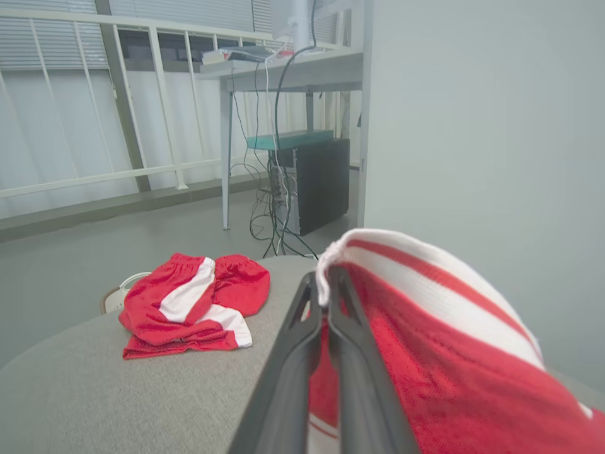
**Question:** Give me the depth of the surface at (143, 100). Use centimeters. A rough figure will do. Digits only.
**Answer:** 152

**Question:** I'd like to know the distance between the surface at (386, 120) and the surface at (143, 100). Use centimeters. A rough figure will do. Digits only.
**Answer:** 134

**Question:** How far does the camera sit from the surface at (115, 408)? Use centimeters. A rough figure will do. Digits only.
**Answer:** 30

**Question:** Which is the closer of the two, the surface at (528, 272) or the surface at (386, 120)?
**Answer:** surface at (528, 272)

